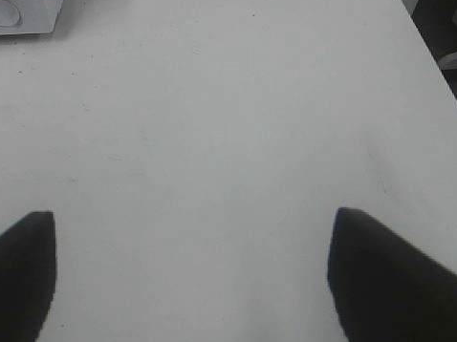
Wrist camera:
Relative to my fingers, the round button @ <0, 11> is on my left.
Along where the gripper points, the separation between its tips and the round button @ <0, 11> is 0.398 m.
